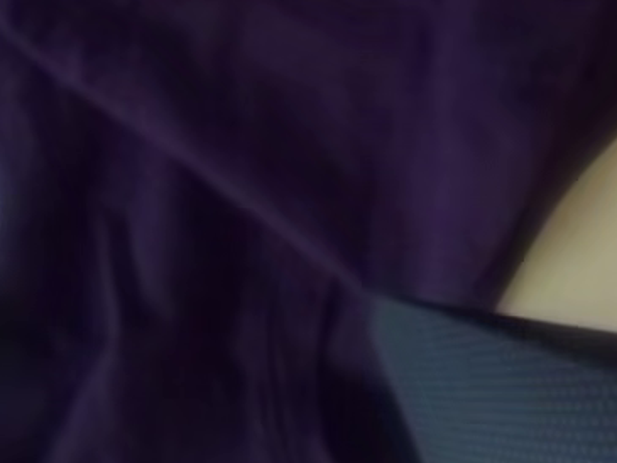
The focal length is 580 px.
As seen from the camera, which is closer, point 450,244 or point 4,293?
point 450,244

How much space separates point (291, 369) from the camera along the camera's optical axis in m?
0.192

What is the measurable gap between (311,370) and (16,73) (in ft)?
0.482

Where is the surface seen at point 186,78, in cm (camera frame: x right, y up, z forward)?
(-3.6, 4.5, 16.5)

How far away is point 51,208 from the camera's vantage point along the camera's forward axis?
0.636 ft

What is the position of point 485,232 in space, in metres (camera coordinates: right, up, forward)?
(0.045, -0.001, 0.143)

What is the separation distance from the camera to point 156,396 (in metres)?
0.194

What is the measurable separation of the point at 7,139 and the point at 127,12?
7.0 cm

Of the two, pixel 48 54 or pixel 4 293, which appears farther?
pixel 4 293

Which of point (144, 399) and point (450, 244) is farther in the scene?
point (144, 399)

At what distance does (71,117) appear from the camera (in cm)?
18.5

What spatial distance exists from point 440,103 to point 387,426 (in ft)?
0.365

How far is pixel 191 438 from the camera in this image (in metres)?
0.195

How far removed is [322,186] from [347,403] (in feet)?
0.249

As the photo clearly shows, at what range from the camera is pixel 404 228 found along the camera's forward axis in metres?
0.162

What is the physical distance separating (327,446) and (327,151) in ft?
0.323

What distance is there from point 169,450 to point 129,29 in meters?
0.145

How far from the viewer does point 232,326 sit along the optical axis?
0.633 ft

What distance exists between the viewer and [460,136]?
0.462 feet

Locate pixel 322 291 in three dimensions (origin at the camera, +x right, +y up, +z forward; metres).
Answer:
(0.005, -0.019, 0.187)

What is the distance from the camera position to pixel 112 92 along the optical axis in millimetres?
169
